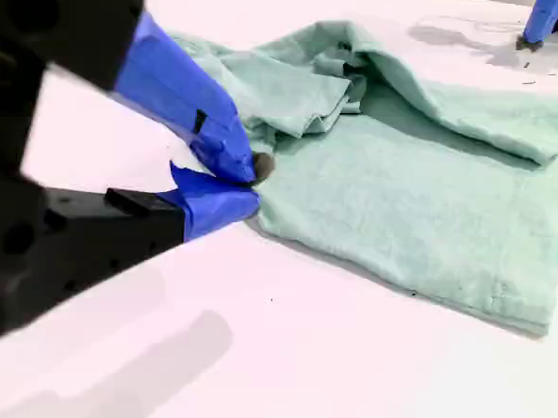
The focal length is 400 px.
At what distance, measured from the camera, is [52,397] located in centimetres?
11.8

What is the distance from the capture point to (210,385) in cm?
11.8

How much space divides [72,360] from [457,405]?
0.109m

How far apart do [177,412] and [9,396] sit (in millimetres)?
46

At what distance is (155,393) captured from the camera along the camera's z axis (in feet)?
0.383

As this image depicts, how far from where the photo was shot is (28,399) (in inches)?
4.63

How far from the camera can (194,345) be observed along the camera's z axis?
126mm

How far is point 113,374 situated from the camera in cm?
12.2

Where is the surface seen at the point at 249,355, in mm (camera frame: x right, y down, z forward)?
(-9, 48, 123)

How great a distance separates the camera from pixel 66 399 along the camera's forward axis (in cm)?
11.7

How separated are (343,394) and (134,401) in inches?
2.22

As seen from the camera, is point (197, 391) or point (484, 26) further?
point (484, 26)

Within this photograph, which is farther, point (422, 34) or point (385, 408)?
point (422, 34)

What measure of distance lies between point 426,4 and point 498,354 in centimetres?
23.8

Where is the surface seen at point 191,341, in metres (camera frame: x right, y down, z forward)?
(-0.026, 0.044, 0.127)

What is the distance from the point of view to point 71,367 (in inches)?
4.88

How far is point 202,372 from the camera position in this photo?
0.395 ft

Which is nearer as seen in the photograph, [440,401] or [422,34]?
[440,401]

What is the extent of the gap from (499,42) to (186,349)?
21.7 centimetres

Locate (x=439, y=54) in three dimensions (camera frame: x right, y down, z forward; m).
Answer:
(0.083, -0.088, 0.205)
